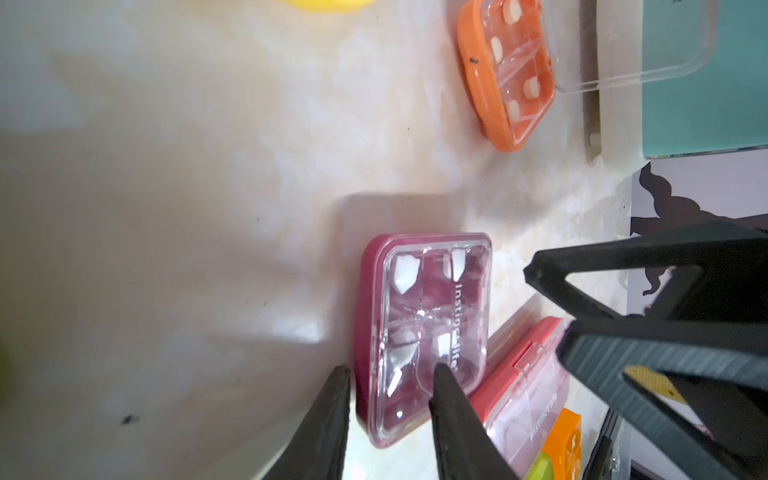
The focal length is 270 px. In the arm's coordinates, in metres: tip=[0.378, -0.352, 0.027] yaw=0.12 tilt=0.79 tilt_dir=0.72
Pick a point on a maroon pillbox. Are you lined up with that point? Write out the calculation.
Maroon pillbox: pixel (419, 324)
Spot straight below the gripper: (383, 384)
Offset right in the picture ≈ 0.019 m
Offset up in the picture ≈ 0.016 m
Picture right, in the arm's axes = (cos(yaw), sin(yaw)) = (cos(0.12), sin(0.12)) = (0.993, 0.120)
Picture up, in the arm's axes = (-sin(yaw), cos(yaw)) = (-0.120, 0.993)
Move = offset right × picture right + offset up × picture up = 0.019 × (0.993, 0.120) + 0.016 × (-0.120, 0.993) = (0.017, 0.018) m
Target = tip + move = (0.378, -0.352) + (0.017, 0.018) = (0.395, -0.334) m
Length of the move = √(0.017² + 0.018²) = 0.025 m
Lined up (within 0.02 m)? 0.025 ≥ 0.02, so no
